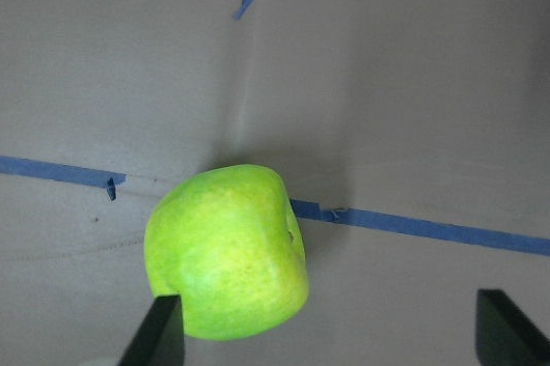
Compared with the fingertips, the green apple sits off to the side by 4.1 cm to the left.
The fingertips would come level with the green apple after a forward move of 5.2 cm.
